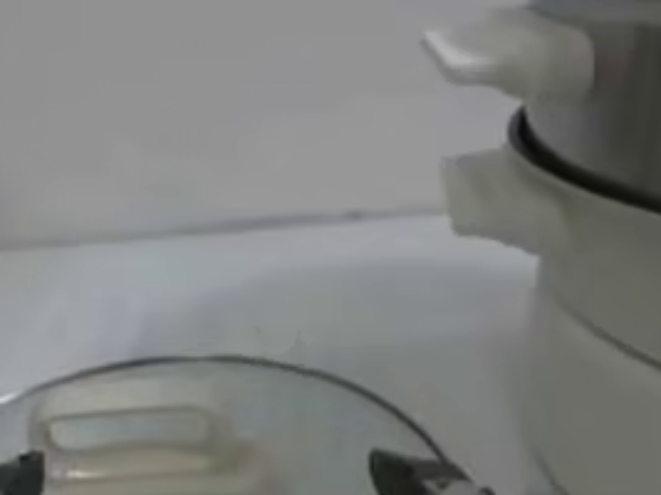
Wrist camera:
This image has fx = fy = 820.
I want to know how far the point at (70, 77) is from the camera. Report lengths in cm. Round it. approximately 64 cm
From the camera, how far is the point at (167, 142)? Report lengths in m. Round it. approximately 0.67 m
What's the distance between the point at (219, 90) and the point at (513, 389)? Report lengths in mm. approximately 340 mm
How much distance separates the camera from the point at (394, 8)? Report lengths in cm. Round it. approximately 64 cm
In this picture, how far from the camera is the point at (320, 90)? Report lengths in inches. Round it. approximately 26 in
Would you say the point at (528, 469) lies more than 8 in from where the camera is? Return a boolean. true
